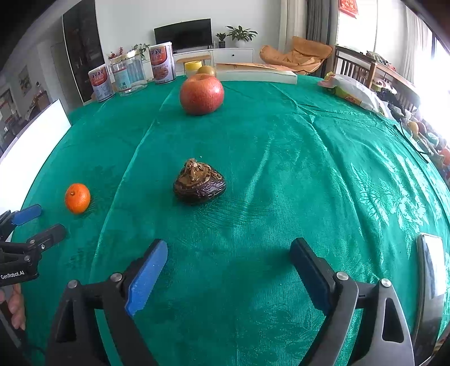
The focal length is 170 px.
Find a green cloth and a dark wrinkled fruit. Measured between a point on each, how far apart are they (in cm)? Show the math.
Green cloth: pixel (311, 165), depth ~ 16.6 cm
Dark wrinkled fruit: pixel (199, 182), depth ~ 12.5 cm
Offset in the image plane ~ 11.1 cm
Depth offset = 16.6 - 12.5 = 4.1 cm
Distance = sqrt(offset in the image plane**2 + depth offset**2) = sqrt(11.1**2 + 4.1**2) = 11.8 cm
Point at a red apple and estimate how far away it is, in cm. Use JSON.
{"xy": [202, 92], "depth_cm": 20.4}
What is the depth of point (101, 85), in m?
0.337
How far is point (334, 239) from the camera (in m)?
0.116
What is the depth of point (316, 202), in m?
0.139
